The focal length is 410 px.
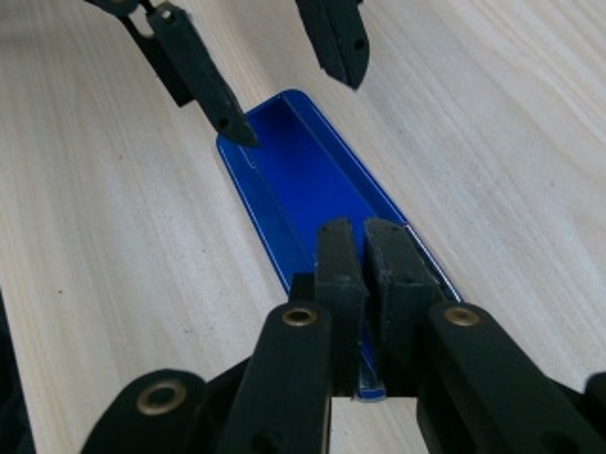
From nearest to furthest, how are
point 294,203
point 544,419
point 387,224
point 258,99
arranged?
point 544,419
point 387,224
point 294,203
point 258,99

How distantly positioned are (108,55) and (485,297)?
22.8 cm

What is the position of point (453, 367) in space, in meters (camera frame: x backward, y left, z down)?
(-0.060, -0.022, 0.021)

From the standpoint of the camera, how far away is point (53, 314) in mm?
190

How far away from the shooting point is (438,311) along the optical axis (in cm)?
7.2

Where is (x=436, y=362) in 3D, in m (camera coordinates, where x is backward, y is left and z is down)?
(-0.066, -0.022, 0.022)

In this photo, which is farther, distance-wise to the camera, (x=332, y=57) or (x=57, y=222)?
(x=57, y=222)

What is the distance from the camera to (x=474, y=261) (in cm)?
16.3

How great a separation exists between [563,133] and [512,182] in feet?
0.106

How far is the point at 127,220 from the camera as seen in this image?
197 mm

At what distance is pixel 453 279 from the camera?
0.533 feet

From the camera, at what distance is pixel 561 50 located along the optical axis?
7.20 inches

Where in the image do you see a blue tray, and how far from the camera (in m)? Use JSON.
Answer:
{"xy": [309, 178], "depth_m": 0.175}

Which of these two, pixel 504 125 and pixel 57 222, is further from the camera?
pixel 57 222

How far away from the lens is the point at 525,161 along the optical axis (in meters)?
0.171

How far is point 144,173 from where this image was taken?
0.668ft

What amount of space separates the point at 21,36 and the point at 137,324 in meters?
0.191
